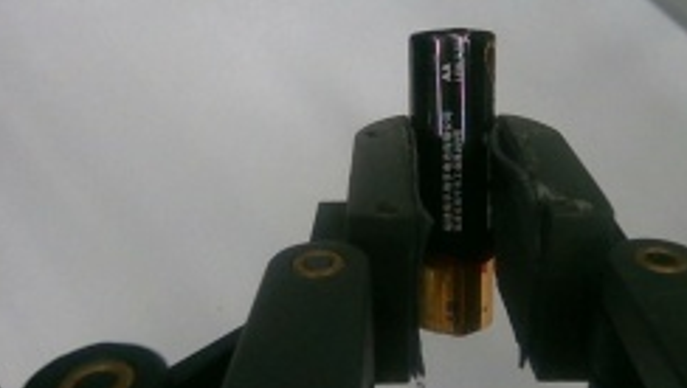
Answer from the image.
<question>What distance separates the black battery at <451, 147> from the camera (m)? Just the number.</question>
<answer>0.088</answer>
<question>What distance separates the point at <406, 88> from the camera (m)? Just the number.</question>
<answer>0.174</answer>
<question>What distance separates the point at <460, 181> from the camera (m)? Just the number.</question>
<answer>0.090</answer>
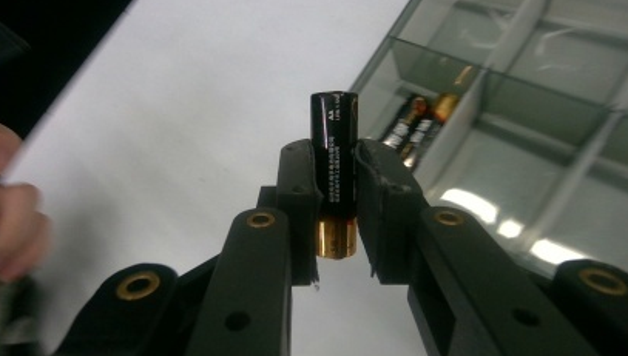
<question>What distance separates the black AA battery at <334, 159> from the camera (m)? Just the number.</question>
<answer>0.089</answer>
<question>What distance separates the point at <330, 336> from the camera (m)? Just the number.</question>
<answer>0.173</answer>
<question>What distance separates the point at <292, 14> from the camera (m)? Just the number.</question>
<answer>0.252</answer>
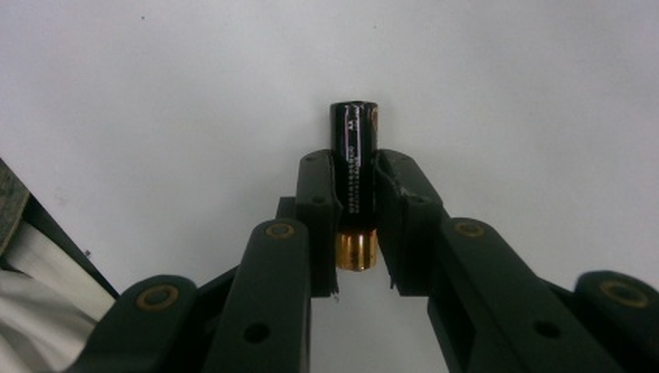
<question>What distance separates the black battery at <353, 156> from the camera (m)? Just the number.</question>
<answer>0.088</answer>
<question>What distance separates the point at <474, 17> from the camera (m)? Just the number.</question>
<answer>0.103</answer>
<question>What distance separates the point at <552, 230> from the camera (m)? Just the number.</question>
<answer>0.111</answer>
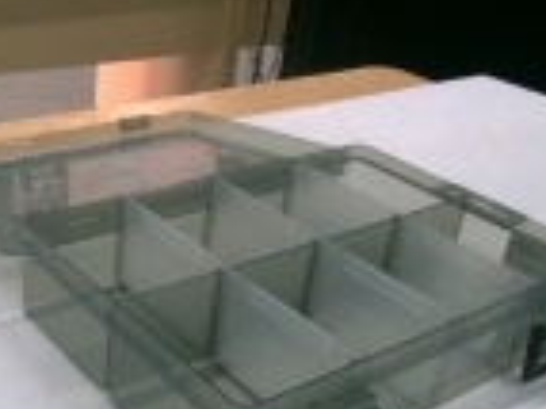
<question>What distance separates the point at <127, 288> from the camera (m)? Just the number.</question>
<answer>0.335</answer>
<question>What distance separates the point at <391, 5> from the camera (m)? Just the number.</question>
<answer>1.490</answer>
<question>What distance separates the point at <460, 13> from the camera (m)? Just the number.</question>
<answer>1.339</answer>
